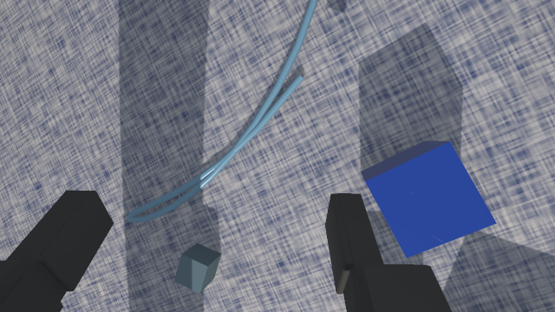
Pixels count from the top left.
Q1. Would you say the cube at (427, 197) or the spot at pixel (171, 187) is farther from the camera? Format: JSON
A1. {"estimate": "spot at pixel (171, 187)"}

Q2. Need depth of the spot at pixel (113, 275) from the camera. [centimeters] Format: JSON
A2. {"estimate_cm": 23.2}

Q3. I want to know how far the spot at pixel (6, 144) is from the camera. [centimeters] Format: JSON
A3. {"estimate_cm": 25.3}

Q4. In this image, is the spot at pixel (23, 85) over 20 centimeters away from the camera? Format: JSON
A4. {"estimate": true}

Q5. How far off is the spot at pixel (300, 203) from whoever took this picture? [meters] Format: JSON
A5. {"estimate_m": 0.189}

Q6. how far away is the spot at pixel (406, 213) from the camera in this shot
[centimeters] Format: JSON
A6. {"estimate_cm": 13.3}

